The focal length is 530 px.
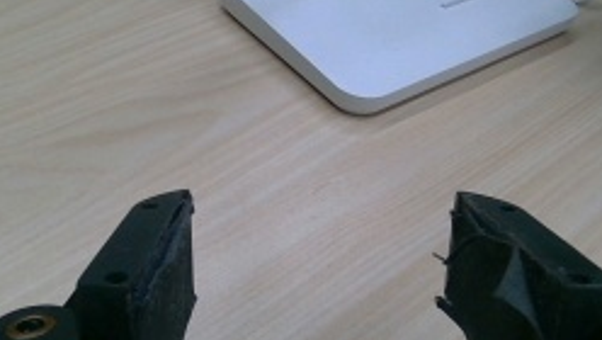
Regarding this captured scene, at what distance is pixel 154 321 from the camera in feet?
0.237

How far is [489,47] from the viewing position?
0.864 ft

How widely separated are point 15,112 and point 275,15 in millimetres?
125

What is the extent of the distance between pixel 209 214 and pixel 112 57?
0.108m

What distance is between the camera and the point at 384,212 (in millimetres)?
197

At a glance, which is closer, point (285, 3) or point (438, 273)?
point (438, 273)

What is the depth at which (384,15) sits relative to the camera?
0.270 m

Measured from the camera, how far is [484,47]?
10.34 inches

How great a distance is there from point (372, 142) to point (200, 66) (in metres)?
0.089

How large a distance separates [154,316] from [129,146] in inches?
5.72

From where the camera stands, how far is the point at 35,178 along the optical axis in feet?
0.621

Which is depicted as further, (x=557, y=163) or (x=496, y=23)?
(x=496, y=23)

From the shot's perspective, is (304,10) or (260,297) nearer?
(260,297)

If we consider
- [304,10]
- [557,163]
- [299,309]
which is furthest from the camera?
[304,10]

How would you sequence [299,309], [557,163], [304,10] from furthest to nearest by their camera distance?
[304,10] > [557,163] > [299,309]

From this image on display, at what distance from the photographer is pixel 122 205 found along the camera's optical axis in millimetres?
185

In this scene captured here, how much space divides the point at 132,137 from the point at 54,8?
0.112 metres

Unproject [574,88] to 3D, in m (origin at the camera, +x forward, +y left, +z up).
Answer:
(0.271, -0.136, 0.040)

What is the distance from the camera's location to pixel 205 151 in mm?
209

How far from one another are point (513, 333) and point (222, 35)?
226 mm

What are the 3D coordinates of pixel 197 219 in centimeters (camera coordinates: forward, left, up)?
(18.4, 3.7, -1.8)

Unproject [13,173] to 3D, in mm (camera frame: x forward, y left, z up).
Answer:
(190, 107, -1)

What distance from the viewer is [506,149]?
9.08 inches
